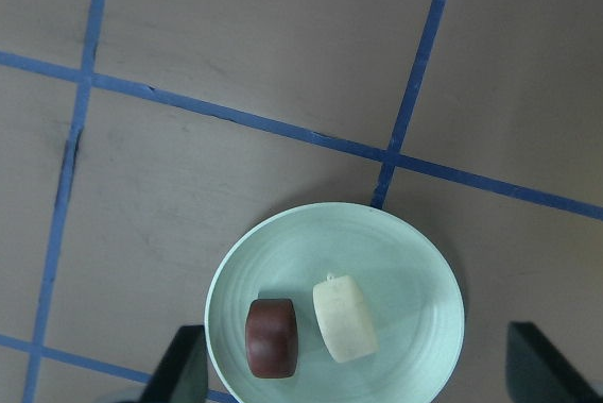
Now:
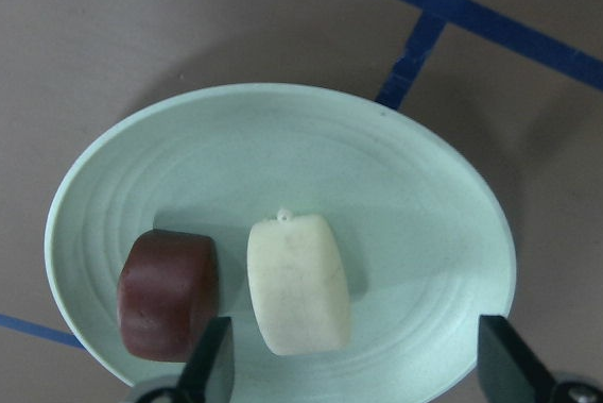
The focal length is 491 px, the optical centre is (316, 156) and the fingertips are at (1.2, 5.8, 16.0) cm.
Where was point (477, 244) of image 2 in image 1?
[438, 281]
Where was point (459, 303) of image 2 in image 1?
[439, 325]
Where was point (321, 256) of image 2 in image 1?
[352, 292]
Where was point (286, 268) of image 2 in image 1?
[334, 300]
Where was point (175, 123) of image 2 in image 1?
[270, 233]
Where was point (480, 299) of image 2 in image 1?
[449, 318]
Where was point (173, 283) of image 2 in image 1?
[274, 324]
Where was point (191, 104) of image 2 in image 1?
[280, 219]
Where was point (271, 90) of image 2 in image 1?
[316, 207]
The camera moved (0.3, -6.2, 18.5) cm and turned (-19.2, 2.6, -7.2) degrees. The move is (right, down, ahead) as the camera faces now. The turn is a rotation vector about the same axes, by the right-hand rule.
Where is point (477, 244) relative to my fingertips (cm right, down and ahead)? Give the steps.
In image 1: (438, 281)
Lens distortion: small
Corrected for the turn = (438, 281) rotated by (19.2, -2.6, 7.2) degrees = (405, 126)
Shift in y = 126 - 244 = -118 px
Pixels from centre = 126 - 156 = -30 px
Depth = (focal length * move down - pixels from centre * move ahead) / shift = (491 * (-6.2) - (-30) * 18.5) / (-118) = (-3044.2 - (-555)) / (-118) = -2489.2 / (-118) = 21.1 cm
Right of the camera = (x - centre x) * depth / focal length = (477 - 316) * 21.1 / 491 = 6.9 cm
Down from the camera = (y - centre y) * depth / focal length = (244 - 156) * 21.1 / 491 = 3.8 cm
From the fingertips = (right, down, depth) - fingertips = (6.9, 3.8, 21.1) - (1.2, 5.8, 16.0) = (5.7, -2.0, 5.1) cm
Between the fingers? no
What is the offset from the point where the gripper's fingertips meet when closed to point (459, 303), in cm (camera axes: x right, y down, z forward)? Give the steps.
In image 1: (439, 325)
Lens distortion: small
Corrected for the turn = (439, 325) rotated by (19.2, -2.6, 7.2) degrees = (398, 165)
Shift in y = 165 - 303 = -138 px
Pixels from centre = 165 - 156 = 9 px
Depth = (focal length * move down - pixels from centre * move ahead) / shift = (491 * (-6.2) - 9 * 18.5) / (-138) = (-3044.2 - 166.5) / (-138) = -3210.7 / (-138) = 23.3 cm
Right of the camera = (x - centre x) * depth / focal length = (459 - 316) * 23.3 / 491 = 6.8 cm
Down from the camera = (y - centre y) * depth / focal length = (303 - 156) * 23.3 / 491 = 7.0 cm
From the fingertips = (right, down, depth) - fingertips = (6.8, 7.0, 23.3) - (1.2, 5.8, 16.0) = (5.6, 1.2, 7.3) cm
Between the fingers? no
